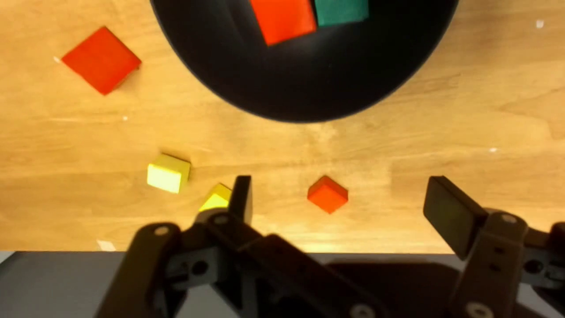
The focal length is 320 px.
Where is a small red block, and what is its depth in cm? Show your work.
Position in the image: (328, 195)
Edge pixels: (312, 184), (342, 205)
Apparent span = √((342 - 312)² + (205 - 184)²) = 37 px
Actual span ≈ 3.8 cm
Depth = focal length · actual span / apparent span = 320 · 3.8 / 37 = 32.9 cm
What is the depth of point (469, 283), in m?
0.076
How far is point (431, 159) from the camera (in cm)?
30.2
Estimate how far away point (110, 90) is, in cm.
26.8
